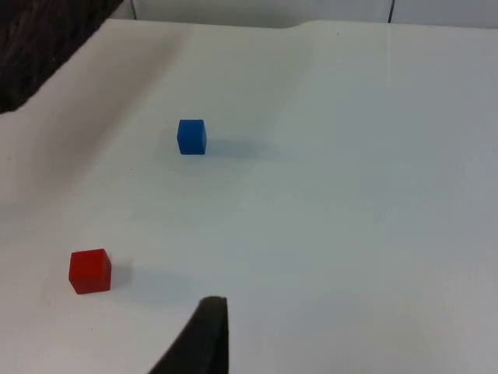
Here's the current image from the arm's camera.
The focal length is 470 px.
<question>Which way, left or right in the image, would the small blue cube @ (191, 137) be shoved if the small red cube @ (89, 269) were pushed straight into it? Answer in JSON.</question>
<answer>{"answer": "right"}</answer>
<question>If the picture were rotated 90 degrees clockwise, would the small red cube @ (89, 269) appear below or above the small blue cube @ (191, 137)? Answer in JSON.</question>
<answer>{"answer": "above"}</answer>
